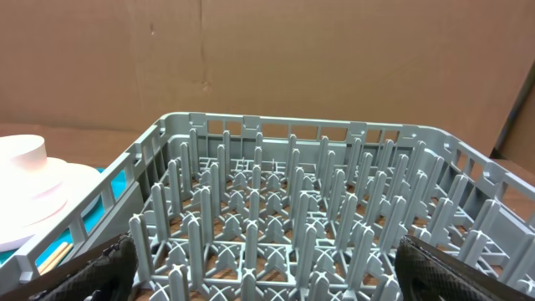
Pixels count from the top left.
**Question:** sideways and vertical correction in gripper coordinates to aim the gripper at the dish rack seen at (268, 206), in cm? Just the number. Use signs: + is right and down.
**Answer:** 0.3, 15.8

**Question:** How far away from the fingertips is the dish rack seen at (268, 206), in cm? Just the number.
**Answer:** 28.7

